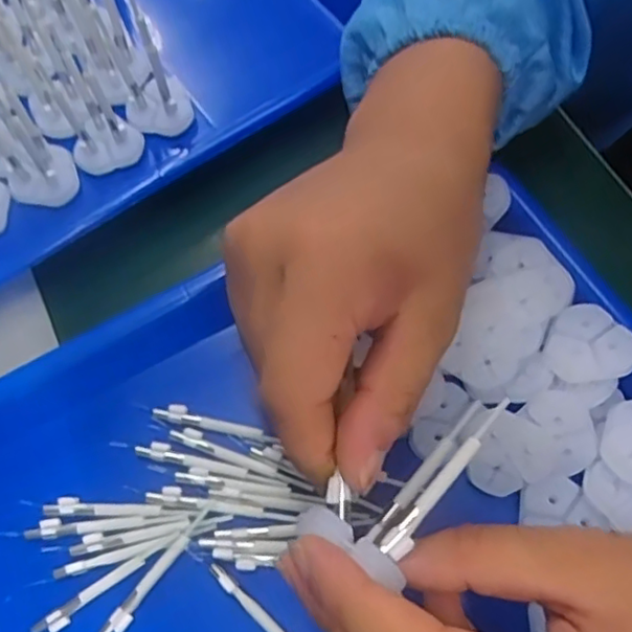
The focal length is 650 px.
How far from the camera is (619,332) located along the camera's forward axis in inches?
10.98

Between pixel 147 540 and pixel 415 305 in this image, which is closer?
pixel 415 305

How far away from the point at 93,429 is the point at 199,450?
51mm

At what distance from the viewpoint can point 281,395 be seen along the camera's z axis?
195mm

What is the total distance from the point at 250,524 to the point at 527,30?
0.782ft

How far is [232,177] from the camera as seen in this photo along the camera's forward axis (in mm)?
378

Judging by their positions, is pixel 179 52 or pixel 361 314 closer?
pixel 361 314

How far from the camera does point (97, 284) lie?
358mm

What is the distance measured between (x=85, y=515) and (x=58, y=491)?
0.057ft

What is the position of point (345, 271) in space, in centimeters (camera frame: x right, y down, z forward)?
(0.9, -1.3, 19.4)

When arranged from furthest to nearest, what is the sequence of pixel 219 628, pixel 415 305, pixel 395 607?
pixel 219 628, pixel 415 305, pixel 395 607

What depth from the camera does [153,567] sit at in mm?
270

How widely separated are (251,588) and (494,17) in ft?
0.834

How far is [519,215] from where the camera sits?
1.020 feet

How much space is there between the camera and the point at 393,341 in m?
0.213

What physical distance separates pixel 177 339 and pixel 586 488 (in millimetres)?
194

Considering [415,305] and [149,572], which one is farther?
[149,572]

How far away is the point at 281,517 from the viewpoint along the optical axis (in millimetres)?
278

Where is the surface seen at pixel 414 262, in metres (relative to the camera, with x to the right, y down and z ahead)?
(0.031, -0.017, 0.208)

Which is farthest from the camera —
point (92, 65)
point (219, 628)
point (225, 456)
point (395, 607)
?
point (92, 65)

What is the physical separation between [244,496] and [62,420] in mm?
94

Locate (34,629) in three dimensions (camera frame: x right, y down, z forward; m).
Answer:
(-0.118, 0.131, 0.265)

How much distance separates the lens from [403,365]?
0.210 meters
